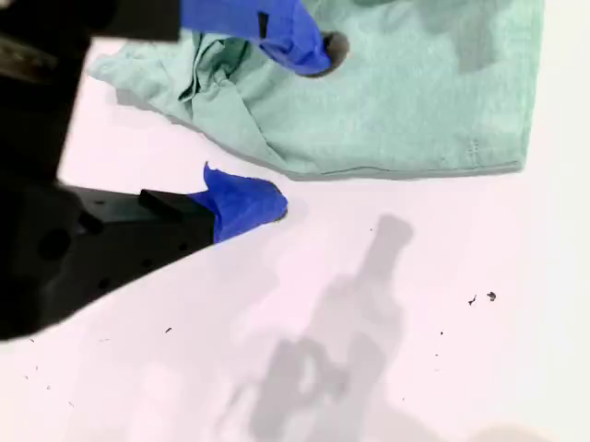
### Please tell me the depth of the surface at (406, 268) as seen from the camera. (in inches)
6.1 in

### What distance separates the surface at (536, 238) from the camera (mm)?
131 mm

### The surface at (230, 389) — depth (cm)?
19.1 cm

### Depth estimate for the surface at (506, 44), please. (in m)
0.141 m

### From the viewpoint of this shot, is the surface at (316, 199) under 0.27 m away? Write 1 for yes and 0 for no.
1

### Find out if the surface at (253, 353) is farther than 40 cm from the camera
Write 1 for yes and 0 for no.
0

